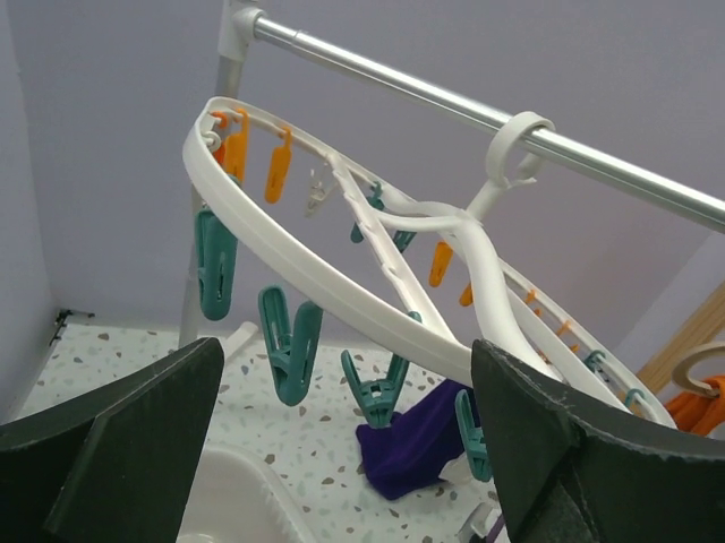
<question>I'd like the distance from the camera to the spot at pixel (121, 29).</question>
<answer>53.3 cm</answer>
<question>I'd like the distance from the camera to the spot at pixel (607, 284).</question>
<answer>91.9 cm</answer>
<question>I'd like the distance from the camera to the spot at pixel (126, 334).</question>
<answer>75.3 cm</answer>
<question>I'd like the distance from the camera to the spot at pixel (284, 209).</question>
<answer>72.0 cm</answer>
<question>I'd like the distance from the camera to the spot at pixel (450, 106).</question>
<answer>32.5 cm</answer>
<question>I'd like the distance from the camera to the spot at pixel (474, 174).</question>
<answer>71.7 cm</answer>
